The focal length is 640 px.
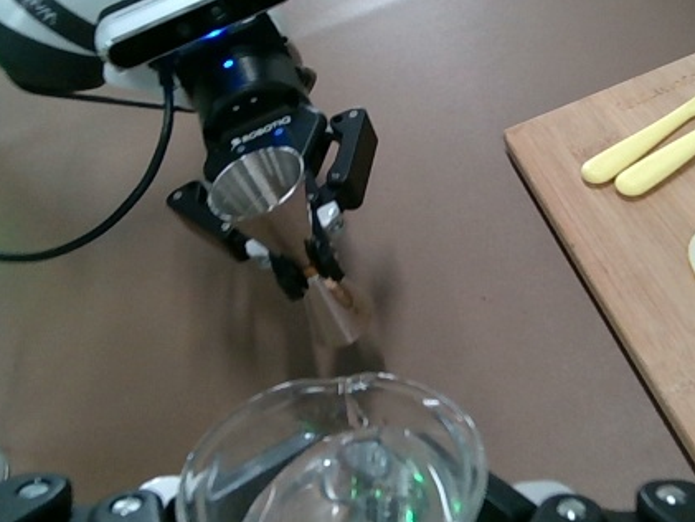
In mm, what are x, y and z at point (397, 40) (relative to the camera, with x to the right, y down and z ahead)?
(51, -226, 638)

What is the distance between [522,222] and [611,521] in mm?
349

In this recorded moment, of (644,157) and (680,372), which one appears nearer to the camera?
(680,372)

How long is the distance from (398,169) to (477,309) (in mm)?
158

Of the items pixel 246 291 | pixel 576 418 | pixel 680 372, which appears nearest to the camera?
pixel 680 372

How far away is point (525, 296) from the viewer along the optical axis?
40.3 cm

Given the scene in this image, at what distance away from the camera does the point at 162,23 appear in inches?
11.67

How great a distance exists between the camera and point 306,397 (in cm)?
15.6

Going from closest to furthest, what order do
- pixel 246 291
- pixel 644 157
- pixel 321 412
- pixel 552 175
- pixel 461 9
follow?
1. pixel 321 412
2. pixel 644 157
3. pixel 552 175
4. pixel 246 291
5. pixel 461 9

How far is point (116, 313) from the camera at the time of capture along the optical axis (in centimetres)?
53.7

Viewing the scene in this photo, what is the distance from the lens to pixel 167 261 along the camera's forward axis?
554 mm

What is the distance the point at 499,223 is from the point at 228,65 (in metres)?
0.223

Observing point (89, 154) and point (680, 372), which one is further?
point (89, 154)

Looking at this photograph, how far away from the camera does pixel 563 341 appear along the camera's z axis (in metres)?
0.375

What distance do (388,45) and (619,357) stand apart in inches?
16.20

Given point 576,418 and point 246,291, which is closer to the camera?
point 576,418

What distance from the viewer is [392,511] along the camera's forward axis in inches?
5.06

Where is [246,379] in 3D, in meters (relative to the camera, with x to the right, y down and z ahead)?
(-0.067, 0.079, 0.448)

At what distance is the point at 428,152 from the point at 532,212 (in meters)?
0.115

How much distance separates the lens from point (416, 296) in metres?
0.436

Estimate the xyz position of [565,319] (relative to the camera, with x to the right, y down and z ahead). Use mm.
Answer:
(133, 36, 383)

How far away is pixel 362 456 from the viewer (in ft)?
0.459

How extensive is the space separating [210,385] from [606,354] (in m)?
0.262
